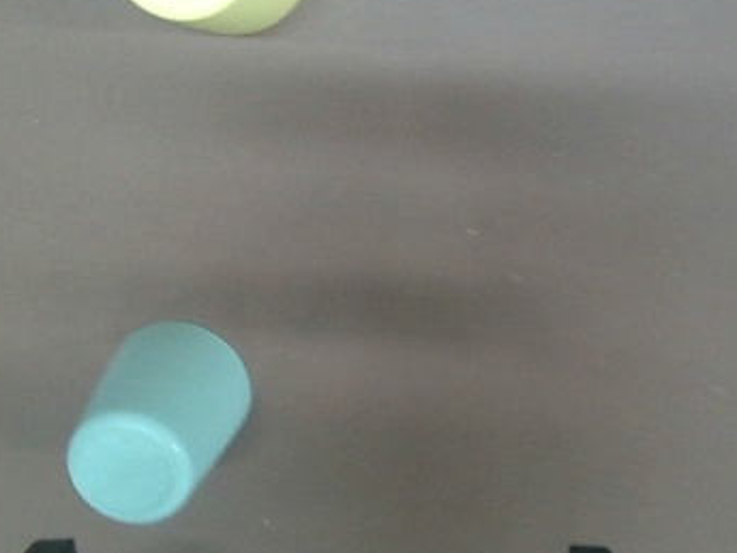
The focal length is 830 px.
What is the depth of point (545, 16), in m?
0.37
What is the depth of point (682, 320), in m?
0.41
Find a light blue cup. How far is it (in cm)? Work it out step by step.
Position in the image: (170, 408)
Endpoints: (104, 513), (211, 334)
Size in pixels = √((211 - 104)² + (513 - 334)²) = 209 px
True size ≈ 9.9 cm
Depth = focal length · true size / size in pixels = 830 · 9.9 / 209 = 39.3 cm
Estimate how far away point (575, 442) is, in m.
0.44
